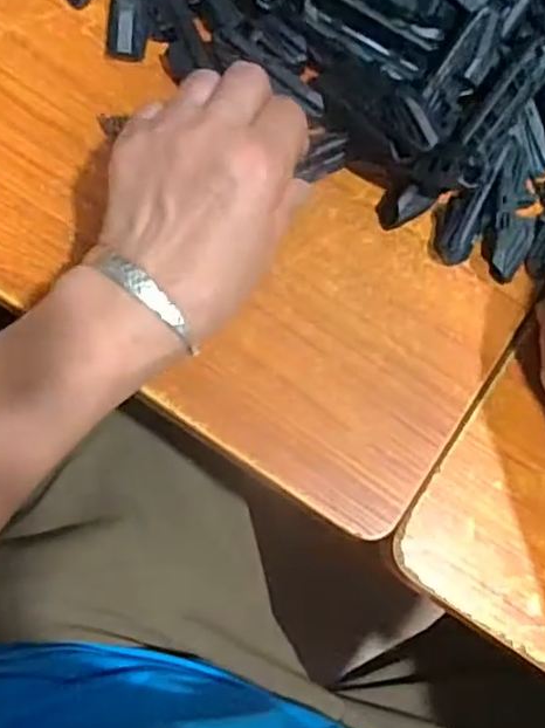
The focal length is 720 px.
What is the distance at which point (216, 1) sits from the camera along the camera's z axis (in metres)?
0.418

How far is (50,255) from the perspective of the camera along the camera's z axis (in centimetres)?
38.7

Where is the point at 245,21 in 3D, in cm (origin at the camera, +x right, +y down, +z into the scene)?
(-1.6, -18.6, 41.6)

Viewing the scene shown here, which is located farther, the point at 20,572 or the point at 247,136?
the point at 20,572

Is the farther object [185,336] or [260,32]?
[260,32]

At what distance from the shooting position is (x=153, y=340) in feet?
1.018

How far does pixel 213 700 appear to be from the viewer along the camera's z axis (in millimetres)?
380

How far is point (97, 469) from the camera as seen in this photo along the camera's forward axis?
0.475 metres

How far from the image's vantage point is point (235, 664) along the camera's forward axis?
1.457 feet

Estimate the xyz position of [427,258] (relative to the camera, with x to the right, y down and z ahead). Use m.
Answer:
(0.086, -0.058, 0.410)

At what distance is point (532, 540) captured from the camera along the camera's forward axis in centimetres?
37.9

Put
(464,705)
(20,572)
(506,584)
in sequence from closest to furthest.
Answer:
(506,584)
(20,572)
(464,705)

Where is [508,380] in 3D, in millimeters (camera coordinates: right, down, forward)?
(128, 10, 396)

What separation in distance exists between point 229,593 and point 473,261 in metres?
0.260

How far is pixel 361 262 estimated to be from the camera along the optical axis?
1.329 ft

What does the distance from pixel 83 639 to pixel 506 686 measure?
0.898 feet

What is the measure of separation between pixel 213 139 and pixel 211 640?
304mm

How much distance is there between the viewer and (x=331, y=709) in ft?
1.445

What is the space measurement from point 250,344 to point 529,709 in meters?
0.301

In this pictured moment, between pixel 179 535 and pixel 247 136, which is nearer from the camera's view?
pixel 247 136

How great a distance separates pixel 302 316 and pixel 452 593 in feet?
0.548

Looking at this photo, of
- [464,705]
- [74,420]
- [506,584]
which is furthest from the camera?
[464,705]

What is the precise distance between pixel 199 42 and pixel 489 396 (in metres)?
0.251
